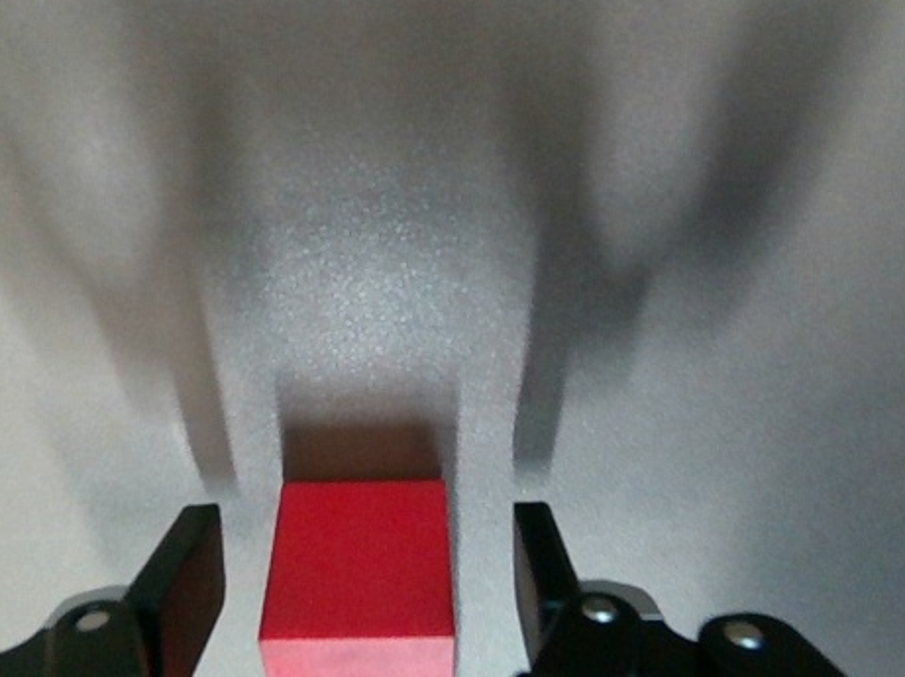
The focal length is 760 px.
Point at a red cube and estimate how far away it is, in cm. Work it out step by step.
Location: (358, 560)
Edge pixels: (266, 601), (452, 601)
Size in pixels = 452 - 266 = 186 px
Physical size ≈ 3.3 cm
Distance from the camera = focal length × physical size / size in pixels = 760 × 3.3 / 186 = 13.5 cm
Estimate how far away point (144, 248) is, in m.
0.128
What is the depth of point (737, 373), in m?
0.147
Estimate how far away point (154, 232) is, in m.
0.127
